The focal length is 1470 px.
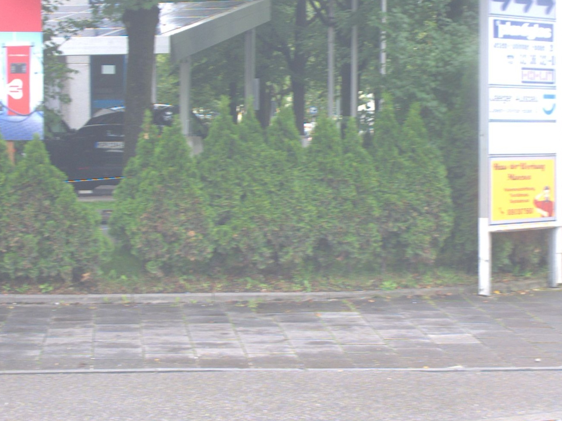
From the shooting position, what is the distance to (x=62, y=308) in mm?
12297

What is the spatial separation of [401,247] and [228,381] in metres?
4.01

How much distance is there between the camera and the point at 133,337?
11.0 metres

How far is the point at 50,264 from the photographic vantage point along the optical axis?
493 inches

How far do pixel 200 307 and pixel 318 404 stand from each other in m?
3.74

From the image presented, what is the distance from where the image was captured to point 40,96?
13598 millimetres

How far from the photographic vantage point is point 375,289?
1304 cm

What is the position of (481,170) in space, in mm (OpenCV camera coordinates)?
(1835, -360, 13528)

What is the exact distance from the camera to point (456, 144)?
1375 cm

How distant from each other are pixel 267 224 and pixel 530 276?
2.80 m

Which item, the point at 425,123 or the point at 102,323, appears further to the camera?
the point at 425,123

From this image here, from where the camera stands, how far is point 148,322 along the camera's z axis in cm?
1175

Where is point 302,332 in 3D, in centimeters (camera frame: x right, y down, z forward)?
(16, 92, 1126)

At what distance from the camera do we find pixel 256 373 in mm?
9734

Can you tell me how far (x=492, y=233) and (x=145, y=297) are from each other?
314 cm

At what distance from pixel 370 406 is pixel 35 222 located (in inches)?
180

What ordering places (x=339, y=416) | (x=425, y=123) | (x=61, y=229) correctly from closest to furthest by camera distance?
(x=339, y=416) → (x=61, y=229) → (x=425, y=123)

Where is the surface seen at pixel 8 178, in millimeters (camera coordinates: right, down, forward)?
(-2309, -273, 12430)

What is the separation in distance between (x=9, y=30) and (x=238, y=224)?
2.85m

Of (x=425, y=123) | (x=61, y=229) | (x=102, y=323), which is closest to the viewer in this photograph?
(x=102, y=323)

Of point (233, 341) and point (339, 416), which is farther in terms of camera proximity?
point (233, 341)

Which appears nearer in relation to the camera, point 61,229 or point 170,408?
point 170,408

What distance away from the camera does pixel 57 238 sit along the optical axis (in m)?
12.5
